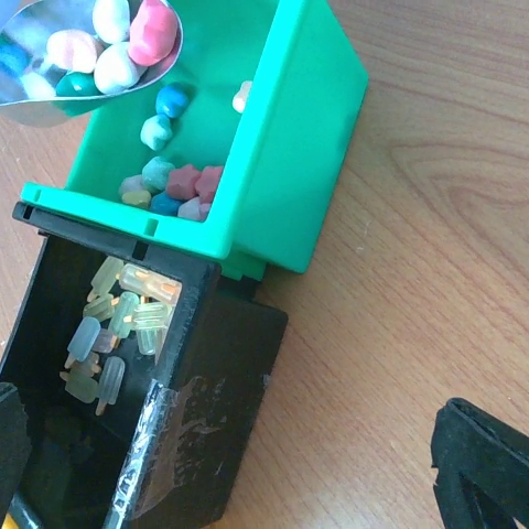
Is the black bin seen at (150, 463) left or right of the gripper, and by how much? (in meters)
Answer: left: 0.026
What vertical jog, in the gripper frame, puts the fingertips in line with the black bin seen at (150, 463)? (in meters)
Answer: down: 0.044
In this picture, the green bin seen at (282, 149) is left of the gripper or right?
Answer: right
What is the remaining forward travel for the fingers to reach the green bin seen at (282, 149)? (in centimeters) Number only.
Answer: 9.3
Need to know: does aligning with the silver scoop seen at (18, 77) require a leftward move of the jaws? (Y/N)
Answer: Y
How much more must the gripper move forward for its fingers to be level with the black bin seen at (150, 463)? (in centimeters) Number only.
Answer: 2.3
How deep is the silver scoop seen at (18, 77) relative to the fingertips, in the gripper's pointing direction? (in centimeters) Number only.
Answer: 15.2
